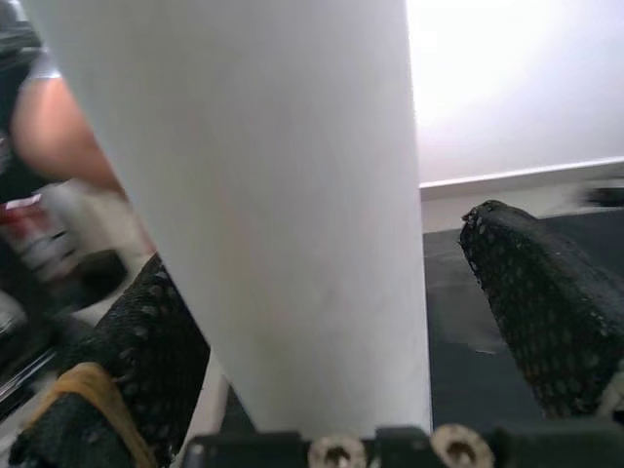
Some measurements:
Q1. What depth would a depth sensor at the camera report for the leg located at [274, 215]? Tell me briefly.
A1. Measured from the camera, the leg located at [274, 215] is 2.3 in away.

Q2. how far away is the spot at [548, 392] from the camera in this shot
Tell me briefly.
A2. In this image, the depth of the spot at [548, 392] is roughly 2.6 in.

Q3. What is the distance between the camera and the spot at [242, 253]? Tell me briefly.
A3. Seen from the camera, the spot at [242, 253] lies at a depth of 2.4 in.

